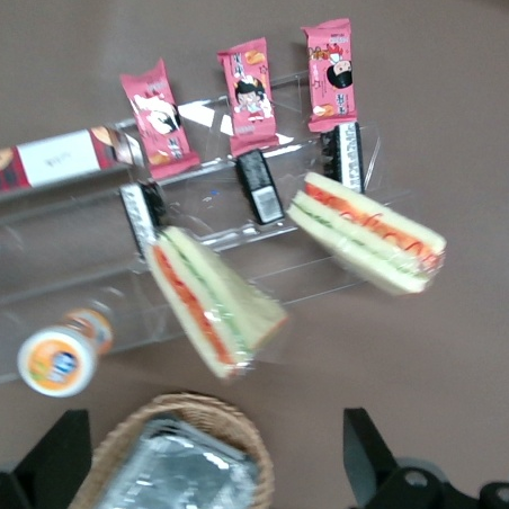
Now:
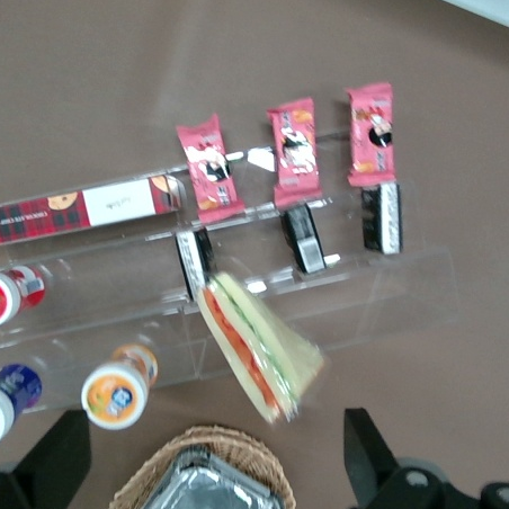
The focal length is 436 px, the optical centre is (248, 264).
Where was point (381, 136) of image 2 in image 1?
[340, 76]
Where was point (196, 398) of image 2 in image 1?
[164, 365]
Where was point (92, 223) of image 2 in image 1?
[32, 183]
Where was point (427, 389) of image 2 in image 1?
[401, 343]
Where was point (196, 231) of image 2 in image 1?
[143, 185]
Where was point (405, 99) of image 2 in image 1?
[367, 38]
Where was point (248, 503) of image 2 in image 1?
[221, 468]
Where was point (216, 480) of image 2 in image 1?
[187, 446]
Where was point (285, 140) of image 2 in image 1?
[237, 84]
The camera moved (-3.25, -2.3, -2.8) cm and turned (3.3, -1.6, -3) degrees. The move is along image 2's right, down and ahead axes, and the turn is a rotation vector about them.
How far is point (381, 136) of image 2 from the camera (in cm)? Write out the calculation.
In image 1: (340, 76)
Lens distortion: small
Corrected for the turn = (340, 76) rotated by (-3.3, 1.6, 3) degrees = (360, 109)
Disparity in y = 109 - 136 = -27 px
Pixels from centre = 109 - 264 = -155 px
Depth = (focal length · move down - pixels from centre · move ahead) / disparity = (436 · (-2.3) - (-155) · (-2.8)) / (-27) = (-1002.8 - 434) / (-27) = -1436.8 / (-27) = 53.2 cm
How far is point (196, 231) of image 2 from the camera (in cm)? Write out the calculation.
In image 1: (143, 185)
Lens distortion: small
Corrected for the turn = (143, 185) rotated by (-3.3, 1.6, 3) degrees = (160, 206)
Disparity in x = 160 - 196 = -36 px
Pixels from centre = 160 - 248 = -88 px
Depth = (focal length · move right - pixels from centre · move ahead) / disparity = (436 · (-3.25) - (-88) · (-2.8)) / (-36) = (-1417 - 246.4) / (-36) = -1663.4 / (-36) = 46.2 cm
